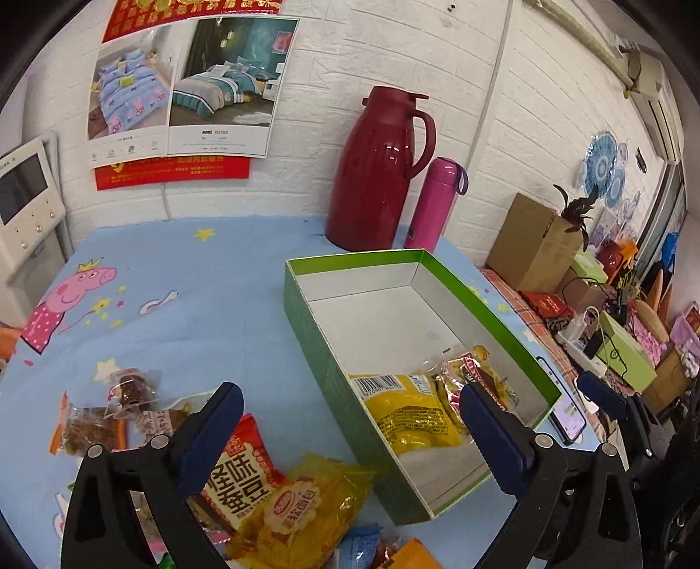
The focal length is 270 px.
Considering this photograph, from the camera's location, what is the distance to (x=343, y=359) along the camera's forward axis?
292mm

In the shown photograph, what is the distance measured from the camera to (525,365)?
0.853 ft

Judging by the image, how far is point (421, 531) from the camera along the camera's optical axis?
0.16 meters

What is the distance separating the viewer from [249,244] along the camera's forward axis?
0.43 metres

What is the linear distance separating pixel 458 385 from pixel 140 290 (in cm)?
42.7

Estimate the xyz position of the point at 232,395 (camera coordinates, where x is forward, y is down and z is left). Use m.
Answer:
(0.096, 0.035, 0.048)

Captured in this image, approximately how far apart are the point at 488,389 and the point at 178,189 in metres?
0.61

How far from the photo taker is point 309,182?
0.50m

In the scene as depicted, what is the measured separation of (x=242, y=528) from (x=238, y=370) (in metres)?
0.16

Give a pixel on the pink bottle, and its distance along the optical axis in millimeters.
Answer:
(431, 205), 452 millimeters

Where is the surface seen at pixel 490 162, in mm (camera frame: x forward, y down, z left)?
(539, -366, -348)

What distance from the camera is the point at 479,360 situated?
277mm

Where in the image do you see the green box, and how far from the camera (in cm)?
[319,350], 23.5 cm

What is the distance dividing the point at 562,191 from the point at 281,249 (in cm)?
74.3

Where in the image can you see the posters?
(183, 83)

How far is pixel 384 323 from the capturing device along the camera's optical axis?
1.146ft

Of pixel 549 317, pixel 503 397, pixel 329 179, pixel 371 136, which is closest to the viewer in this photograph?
pixel 503 397

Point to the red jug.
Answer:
(376,174)

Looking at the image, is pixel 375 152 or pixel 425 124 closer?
pixel 425 124

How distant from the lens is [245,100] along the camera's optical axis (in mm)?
333

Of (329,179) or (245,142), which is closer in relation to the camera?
(245,142)
